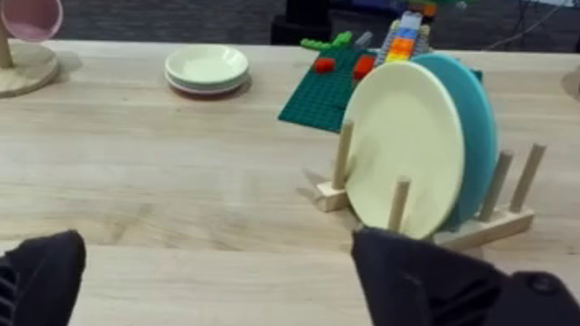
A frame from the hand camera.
Input: Give me the depth of the spot at pixel (x=124, y=8). Answer in m. Roughly is fine. Leave out the unit.
Output: 2.78
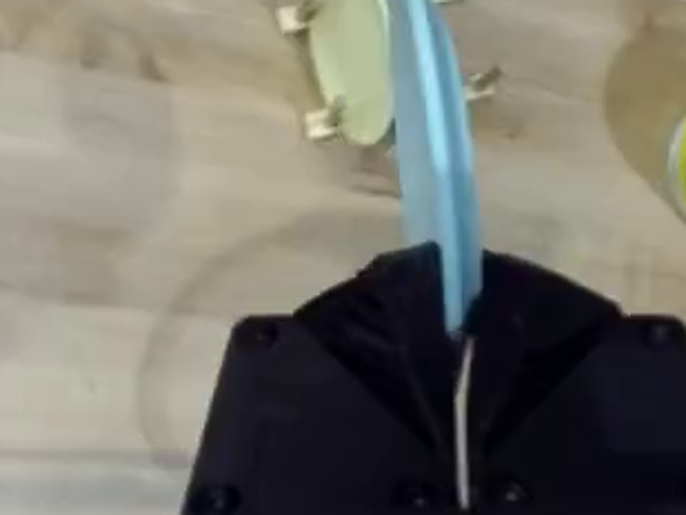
Input: Give me the depth of the spot at pixel (x=496, y=200). Answer in m. Roughly is fine. Leave out the unit.
Output: 0.54
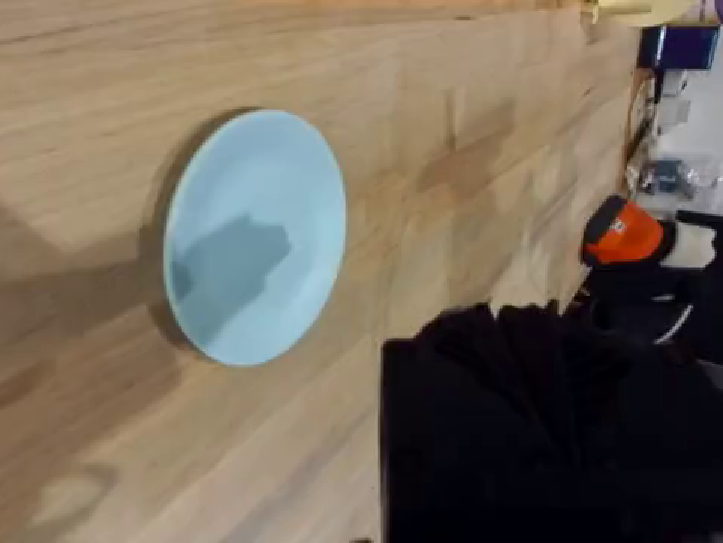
Input: Give me the depth of the spot at pixel (x=449, y=94). Answer in m. Roughly is fine. Leave out the unit.
Output: 0.39
